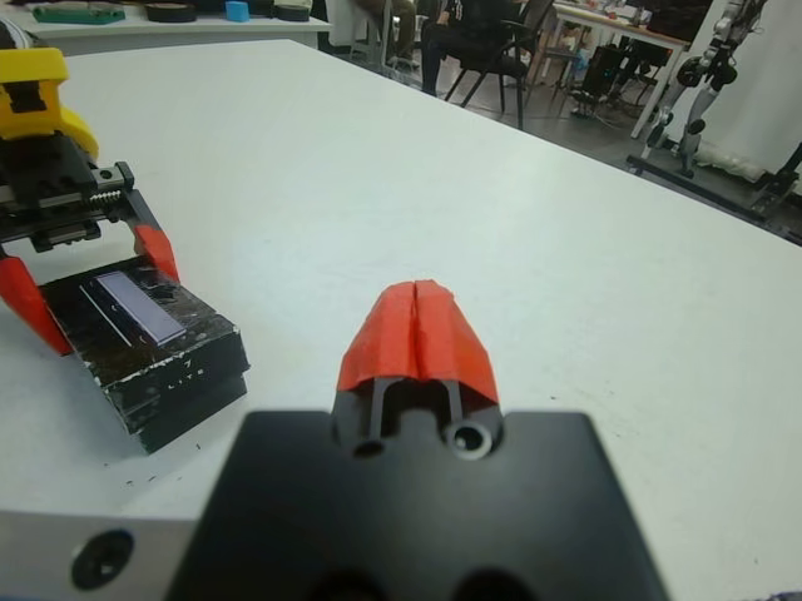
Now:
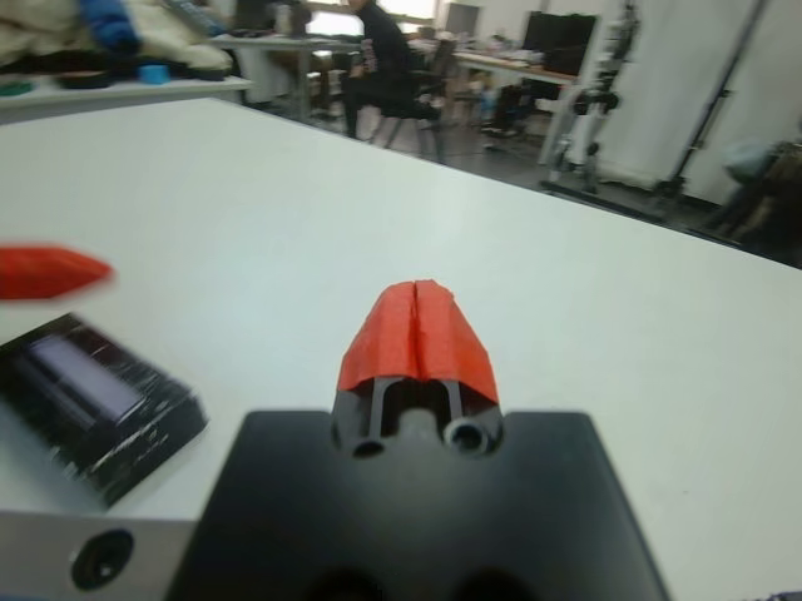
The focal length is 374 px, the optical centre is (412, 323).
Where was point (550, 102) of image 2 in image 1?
[654, 67]
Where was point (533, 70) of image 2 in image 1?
[639, 30]
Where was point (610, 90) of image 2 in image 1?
[729, 63]
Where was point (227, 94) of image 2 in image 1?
[307, 36]
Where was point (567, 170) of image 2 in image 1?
[662, 148]
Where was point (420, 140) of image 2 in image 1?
[501, 99]
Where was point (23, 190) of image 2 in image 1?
[104, 120]
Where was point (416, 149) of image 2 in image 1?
[495, 108]
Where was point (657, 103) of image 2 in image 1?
[777, 83]
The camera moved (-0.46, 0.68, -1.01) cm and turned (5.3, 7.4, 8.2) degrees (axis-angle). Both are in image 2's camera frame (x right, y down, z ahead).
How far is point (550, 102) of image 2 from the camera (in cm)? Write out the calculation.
Same point in image 1: (654, 67)
Lens distortion: small
Without the rotation = (654, 67) rotated by (-5.3, -7.4, -8.2) degrees = (548, 104)
Parallax in x = 548 - 550 = -2 px, too small to triangulate
Depth ~ 431.0 cm
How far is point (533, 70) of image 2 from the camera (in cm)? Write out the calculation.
Same point in image 1: (639, 30)
Lens distortion: small
Without the rotation = (639, 30) rotated by (-5.3, -7.4, -8.2) degrees = (530, 74)
Parallax in y = 74 - 70 = 4 px, too small to triangulate
Depth ~ 364.5 cm
